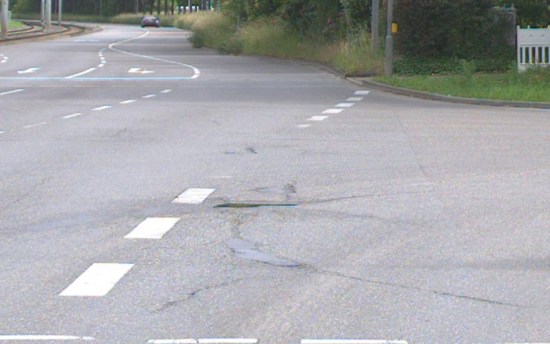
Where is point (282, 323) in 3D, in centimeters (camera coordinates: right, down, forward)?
(4, 75, 1208)

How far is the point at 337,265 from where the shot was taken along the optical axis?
47.7 feet

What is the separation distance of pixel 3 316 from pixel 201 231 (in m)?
4.55

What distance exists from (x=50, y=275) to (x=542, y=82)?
1245 inches

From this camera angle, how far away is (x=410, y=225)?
17.6m

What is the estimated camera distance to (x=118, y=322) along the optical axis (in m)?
11.9

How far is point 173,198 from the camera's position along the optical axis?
19.3 m

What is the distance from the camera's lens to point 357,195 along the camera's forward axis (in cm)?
2017

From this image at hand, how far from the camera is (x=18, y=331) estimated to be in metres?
11.6

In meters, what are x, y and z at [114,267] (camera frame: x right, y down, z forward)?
(-0.94, 0.56, 14.26)

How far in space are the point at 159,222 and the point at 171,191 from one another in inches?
112

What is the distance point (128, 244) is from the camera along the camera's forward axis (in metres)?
15.6

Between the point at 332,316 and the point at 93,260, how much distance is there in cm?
261

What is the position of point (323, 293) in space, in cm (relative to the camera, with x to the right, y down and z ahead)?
(27, 66, 1322)

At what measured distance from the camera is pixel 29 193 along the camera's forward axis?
65.2 feet

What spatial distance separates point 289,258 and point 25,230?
7.76 ft

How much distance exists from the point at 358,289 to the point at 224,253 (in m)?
1.99

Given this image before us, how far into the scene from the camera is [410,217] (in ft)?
58.6
